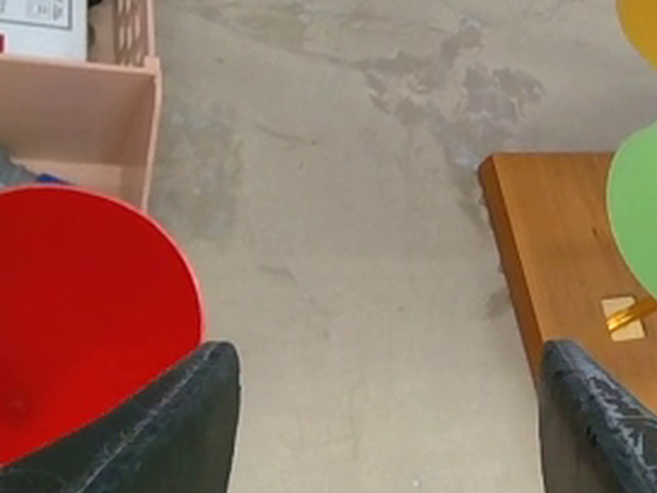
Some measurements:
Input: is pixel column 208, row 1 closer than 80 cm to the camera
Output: Yes.
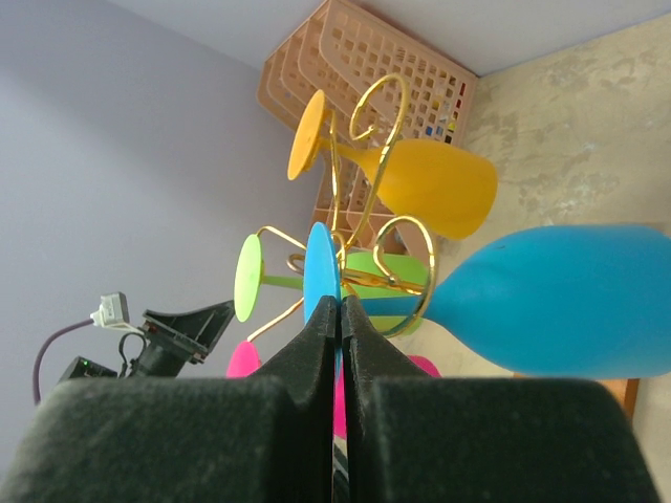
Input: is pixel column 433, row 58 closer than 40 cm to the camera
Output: No.
